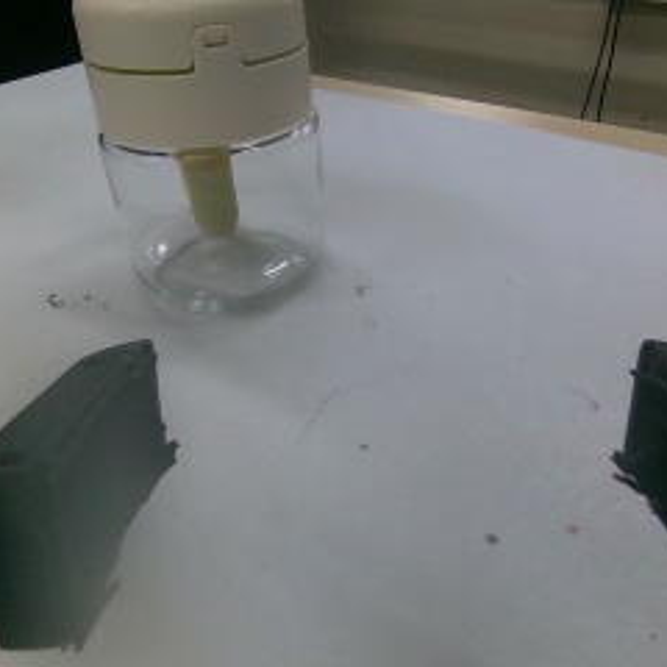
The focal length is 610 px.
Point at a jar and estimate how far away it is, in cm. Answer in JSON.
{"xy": [198, 62], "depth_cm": 18.8}
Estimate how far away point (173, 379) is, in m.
0.215
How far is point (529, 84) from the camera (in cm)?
144.2
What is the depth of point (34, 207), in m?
0.333
